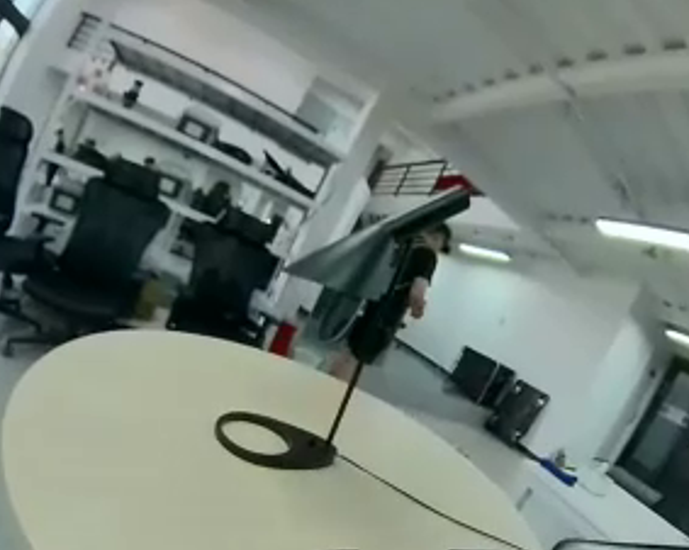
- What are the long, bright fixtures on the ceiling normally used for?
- They are normally used to illuminate the room.
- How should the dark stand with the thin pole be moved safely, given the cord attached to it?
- Slowly, without pulling the cord.
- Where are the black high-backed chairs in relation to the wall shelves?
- The black chairs are in front of the shelves.
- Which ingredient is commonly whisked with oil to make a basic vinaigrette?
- Vinegar.
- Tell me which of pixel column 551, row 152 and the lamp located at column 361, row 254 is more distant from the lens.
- Pixel column 551, row 152.
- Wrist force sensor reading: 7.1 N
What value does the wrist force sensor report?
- 7.1 N
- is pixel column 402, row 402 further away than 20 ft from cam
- No.
